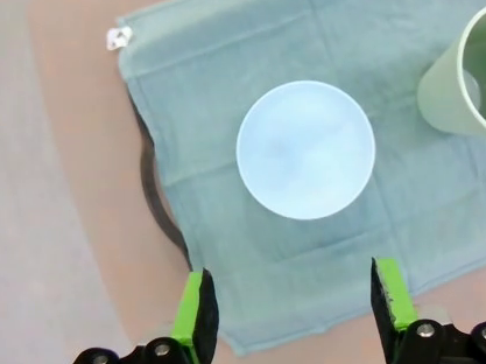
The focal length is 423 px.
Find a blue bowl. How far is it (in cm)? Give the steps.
Pixel: (304, 148)
Edge pixels: (305, 81), (305, 219)
Span in the image = 219 - 81 = 138 px
Real span ~ 11.7 cm
Depth = focal length * real span / span in the image = 423 * 11.7 / 138 = 35.9 cm
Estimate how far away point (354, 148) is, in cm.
34.8
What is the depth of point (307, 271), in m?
0.387
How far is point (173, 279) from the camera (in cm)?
40.0
